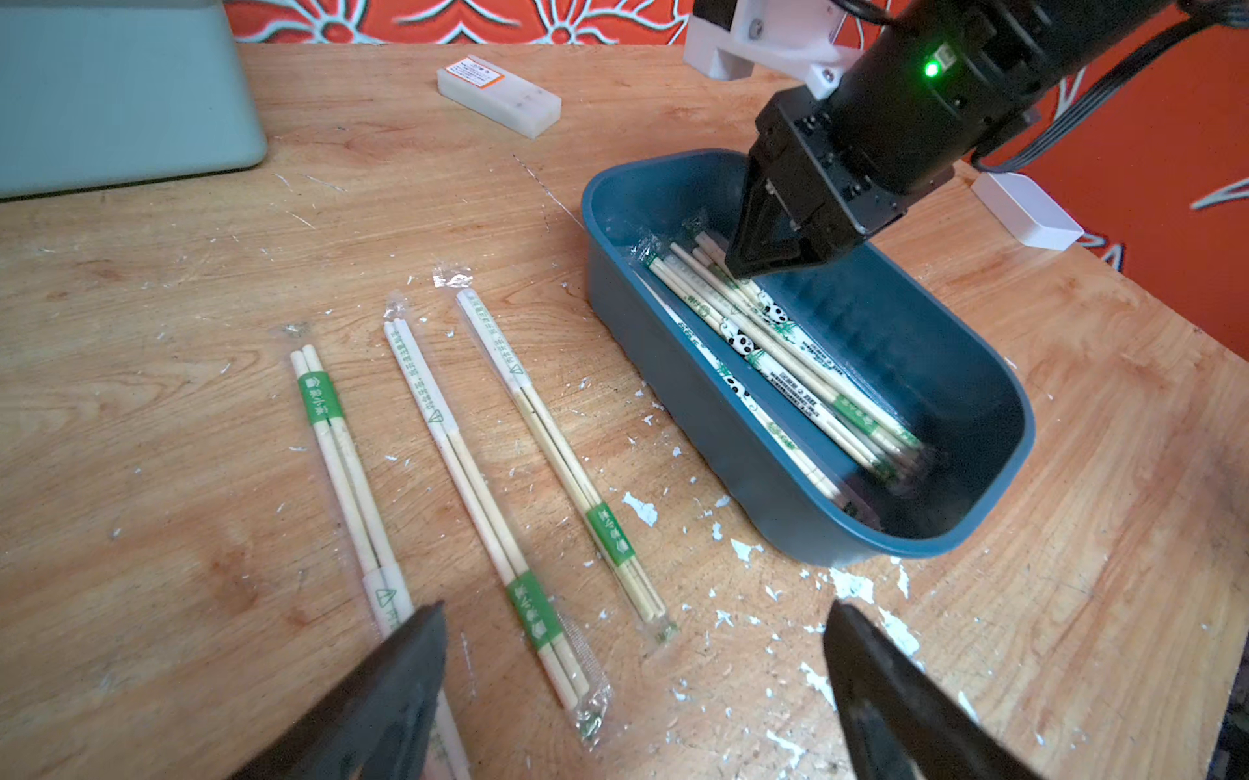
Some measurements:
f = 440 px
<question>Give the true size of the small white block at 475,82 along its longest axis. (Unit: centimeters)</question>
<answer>10.2 centimeters</answer>
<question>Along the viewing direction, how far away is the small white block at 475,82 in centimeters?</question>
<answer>37.4 centimeters</answer>
